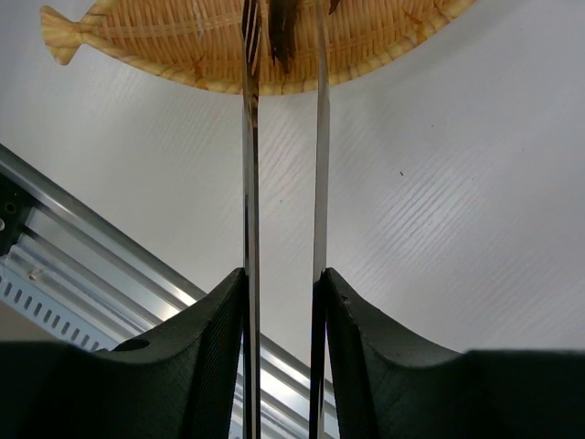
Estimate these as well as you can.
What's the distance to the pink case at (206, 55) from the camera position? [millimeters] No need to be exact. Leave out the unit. not in frame
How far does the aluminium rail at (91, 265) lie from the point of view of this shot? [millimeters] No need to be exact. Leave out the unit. 314
